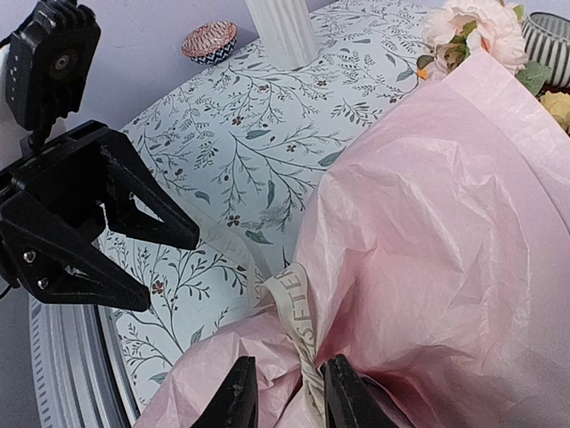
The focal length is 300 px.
Using the gripper's own axes, the move from the fingertips to the white ribbed vase is 0 cm to the left, 17 cm up and 39 cm forward.
